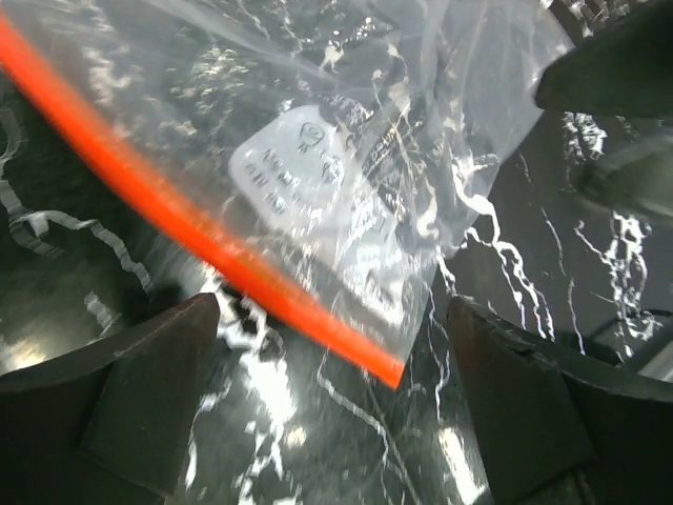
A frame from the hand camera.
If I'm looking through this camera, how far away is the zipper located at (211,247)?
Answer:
184 mm
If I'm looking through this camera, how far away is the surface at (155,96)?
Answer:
191 mm
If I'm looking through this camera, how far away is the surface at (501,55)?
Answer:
283 mm
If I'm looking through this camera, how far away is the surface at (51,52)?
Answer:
174 mm
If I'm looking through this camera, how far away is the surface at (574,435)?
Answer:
69 mm
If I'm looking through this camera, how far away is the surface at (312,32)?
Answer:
225 mm
